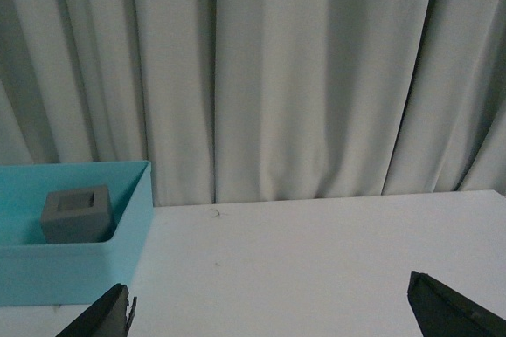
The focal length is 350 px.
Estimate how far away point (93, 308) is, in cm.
8.6
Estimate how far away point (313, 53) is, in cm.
51.5
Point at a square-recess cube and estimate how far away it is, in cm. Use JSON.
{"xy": [78, 215], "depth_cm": 47.9}
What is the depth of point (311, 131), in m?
0.581
